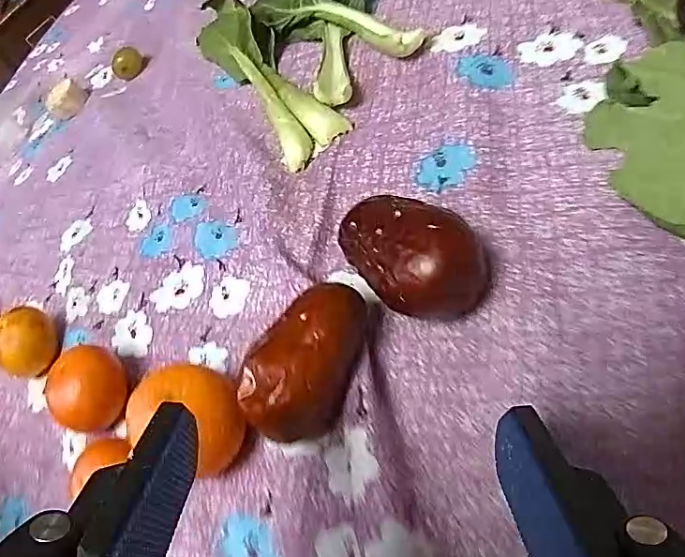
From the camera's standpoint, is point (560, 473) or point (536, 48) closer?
point (560, 473)

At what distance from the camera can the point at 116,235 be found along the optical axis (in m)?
0.270

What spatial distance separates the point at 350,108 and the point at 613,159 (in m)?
0.116

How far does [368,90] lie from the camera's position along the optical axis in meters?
0.244

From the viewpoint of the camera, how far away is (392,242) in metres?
0.159

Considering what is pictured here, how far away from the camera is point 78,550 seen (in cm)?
7.0

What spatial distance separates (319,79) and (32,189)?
0.235m

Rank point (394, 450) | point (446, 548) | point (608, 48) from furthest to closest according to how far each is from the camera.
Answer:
point (608, 48) → point (394, 450) → point (446, 548)

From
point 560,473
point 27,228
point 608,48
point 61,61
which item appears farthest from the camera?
point 61,61

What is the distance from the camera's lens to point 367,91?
0.243m

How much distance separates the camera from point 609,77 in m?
0.178

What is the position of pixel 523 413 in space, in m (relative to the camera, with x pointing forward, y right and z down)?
(0.106, 0.035, 0.026)

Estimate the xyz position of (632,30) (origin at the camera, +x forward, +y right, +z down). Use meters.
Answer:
(0.198, 0.119, -0.101)

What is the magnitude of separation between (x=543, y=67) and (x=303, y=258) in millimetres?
121

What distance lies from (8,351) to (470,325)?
0.197 m

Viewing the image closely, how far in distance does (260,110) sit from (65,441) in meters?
0.177

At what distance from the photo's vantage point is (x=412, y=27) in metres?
0.260

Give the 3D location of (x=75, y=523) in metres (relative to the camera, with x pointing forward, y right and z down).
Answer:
(0.076, -0.041, 0.038)

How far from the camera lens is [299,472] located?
16.0 cm

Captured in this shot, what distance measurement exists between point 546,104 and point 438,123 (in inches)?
1.67

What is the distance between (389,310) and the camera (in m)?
0.178

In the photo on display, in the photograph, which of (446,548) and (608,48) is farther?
(608,48)
